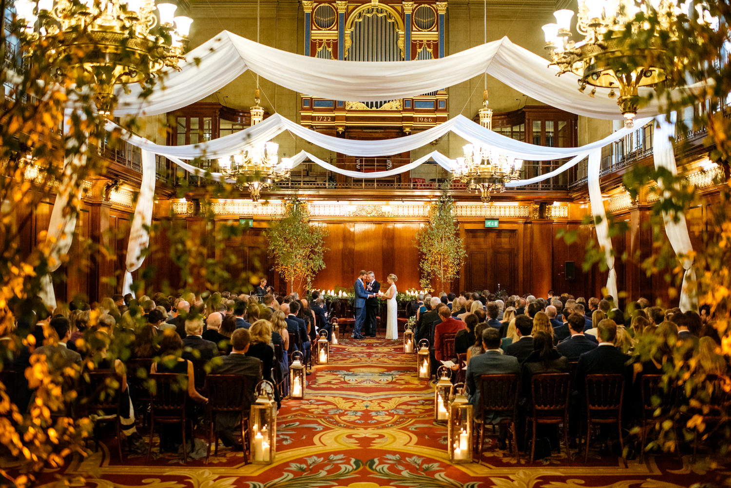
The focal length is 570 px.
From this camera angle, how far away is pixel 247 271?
1.68 metres

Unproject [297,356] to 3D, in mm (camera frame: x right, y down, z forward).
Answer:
(-923, 1522, 7773)

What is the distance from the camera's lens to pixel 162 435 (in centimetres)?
539

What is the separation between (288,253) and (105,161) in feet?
44.7

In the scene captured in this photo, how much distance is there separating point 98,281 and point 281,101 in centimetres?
827

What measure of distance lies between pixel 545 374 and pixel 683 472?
4.57 ft

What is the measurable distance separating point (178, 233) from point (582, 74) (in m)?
4.96

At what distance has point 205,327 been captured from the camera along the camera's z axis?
8141mm

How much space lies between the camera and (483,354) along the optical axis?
5.34m

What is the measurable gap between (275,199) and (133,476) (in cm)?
1257

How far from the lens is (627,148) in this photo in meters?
13.7

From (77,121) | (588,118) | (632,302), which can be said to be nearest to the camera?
(77,121)

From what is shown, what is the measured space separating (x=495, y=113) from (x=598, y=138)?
3.32m

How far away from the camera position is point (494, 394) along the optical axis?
5203 mm

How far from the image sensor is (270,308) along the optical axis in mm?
8023

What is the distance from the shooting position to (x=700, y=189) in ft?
5.78

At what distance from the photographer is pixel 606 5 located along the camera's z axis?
528cm

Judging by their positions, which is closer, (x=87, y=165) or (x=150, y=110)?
(x=87, y=165)

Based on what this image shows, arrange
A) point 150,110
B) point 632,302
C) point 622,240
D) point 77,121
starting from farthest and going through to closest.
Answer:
point 622,240, point 150,110, point 632,302, point 77,121

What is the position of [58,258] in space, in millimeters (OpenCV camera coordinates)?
(-944, 45, 1759)

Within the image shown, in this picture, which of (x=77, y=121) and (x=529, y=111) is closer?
(x=77, y=121)

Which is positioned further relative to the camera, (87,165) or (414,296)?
(414,296)

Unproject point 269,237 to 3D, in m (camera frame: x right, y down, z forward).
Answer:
(-2.71, -0.19, 16.19)
